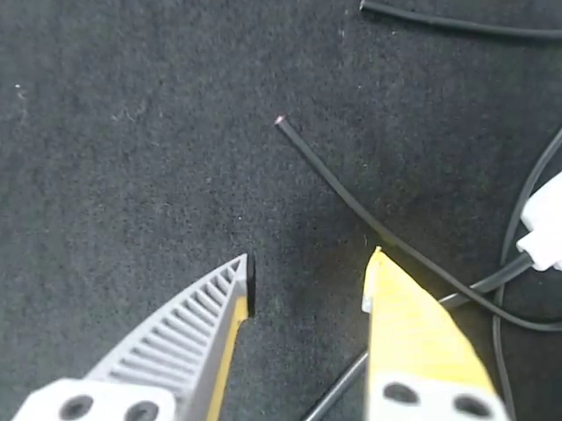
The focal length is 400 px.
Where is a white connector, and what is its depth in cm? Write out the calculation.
Location: (541, 217)
Edge pixels: (539, 189), (539, 270)
Size in pixels = 270 - 189 = 81 px
Physical size ≈ 2.6 cm
Distance = focal length * physical size / size in pixels = 400 * 2.6 / 81 = 12.8 cm
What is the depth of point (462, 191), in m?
0.141
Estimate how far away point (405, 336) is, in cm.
9.1
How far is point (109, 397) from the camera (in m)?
0.071
